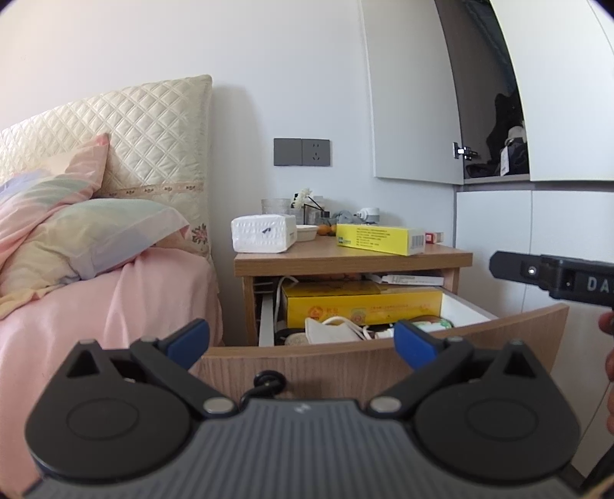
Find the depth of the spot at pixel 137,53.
The depth is 64.8 centimeters.
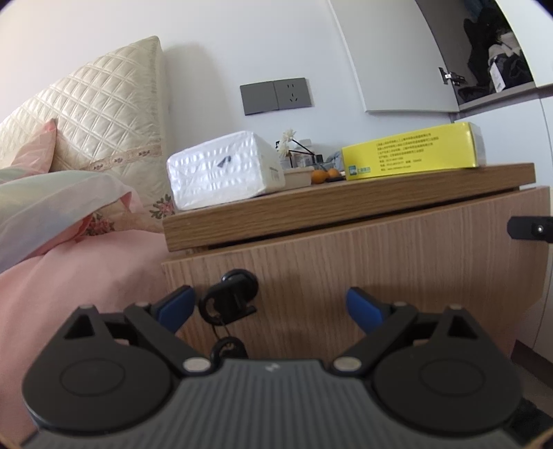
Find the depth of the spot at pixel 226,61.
The depth is 54.9 centimeters.
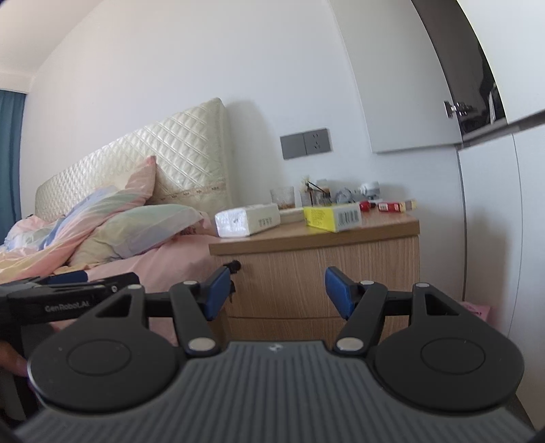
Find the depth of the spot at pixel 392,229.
The depth is 38.3 centimeters.
